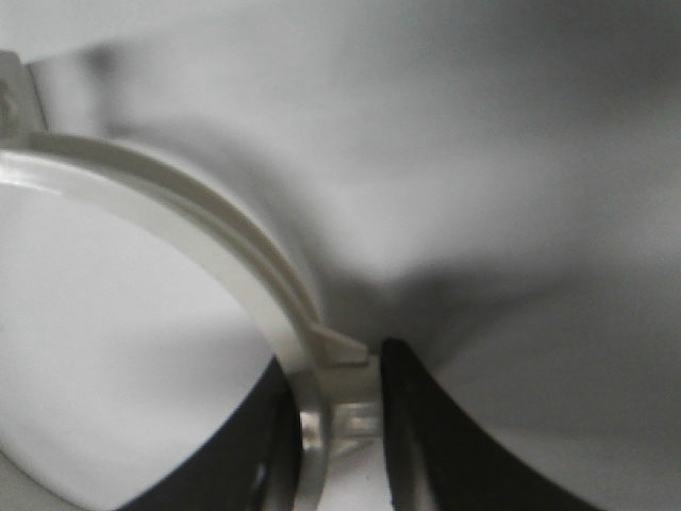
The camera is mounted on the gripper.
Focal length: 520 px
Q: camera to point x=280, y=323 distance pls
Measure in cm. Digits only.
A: 9.7
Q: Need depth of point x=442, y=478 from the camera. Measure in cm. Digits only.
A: 6.6
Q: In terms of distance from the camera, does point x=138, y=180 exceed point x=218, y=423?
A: Nope
